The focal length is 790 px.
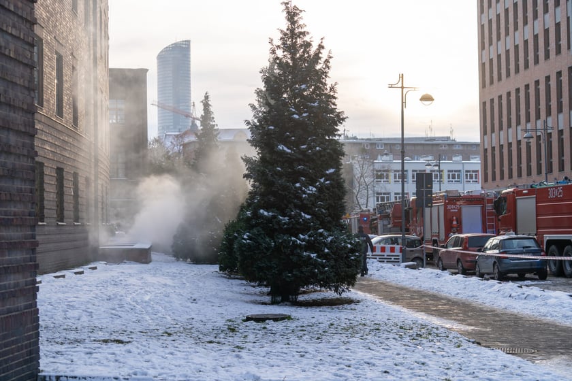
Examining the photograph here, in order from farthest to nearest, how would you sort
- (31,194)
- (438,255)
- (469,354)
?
1. (438,255)
2. (469,354)
3. (31,194)

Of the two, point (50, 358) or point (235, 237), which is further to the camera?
point (235, 237)

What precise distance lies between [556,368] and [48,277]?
14.4 meters

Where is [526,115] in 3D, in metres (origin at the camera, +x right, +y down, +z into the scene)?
(18.00, -5.64, 59.06)

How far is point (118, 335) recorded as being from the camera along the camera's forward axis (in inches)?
448

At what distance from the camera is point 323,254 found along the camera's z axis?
16.5 m

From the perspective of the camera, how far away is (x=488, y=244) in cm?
2623

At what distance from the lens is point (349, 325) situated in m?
13.0

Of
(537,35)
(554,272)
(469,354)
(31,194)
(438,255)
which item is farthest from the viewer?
(537,35)

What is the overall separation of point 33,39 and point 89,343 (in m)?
4.17

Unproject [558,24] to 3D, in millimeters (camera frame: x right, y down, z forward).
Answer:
(18386, -11224, 53094)

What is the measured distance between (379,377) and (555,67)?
1944 inches

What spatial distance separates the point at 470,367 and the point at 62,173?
712 inches

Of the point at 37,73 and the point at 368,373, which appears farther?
the point at 37,73

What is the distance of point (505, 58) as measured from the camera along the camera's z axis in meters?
63.1

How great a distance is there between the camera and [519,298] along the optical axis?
17.7m

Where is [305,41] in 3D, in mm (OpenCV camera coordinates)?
(440, -3374, 17859)

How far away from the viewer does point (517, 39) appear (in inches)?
2383

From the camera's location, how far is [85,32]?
29.7 metres

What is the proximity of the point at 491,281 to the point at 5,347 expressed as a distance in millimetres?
15936

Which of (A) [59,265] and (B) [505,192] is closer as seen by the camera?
(A) [59,265]

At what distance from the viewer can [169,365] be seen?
8844mm

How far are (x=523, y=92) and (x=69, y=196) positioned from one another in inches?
1678
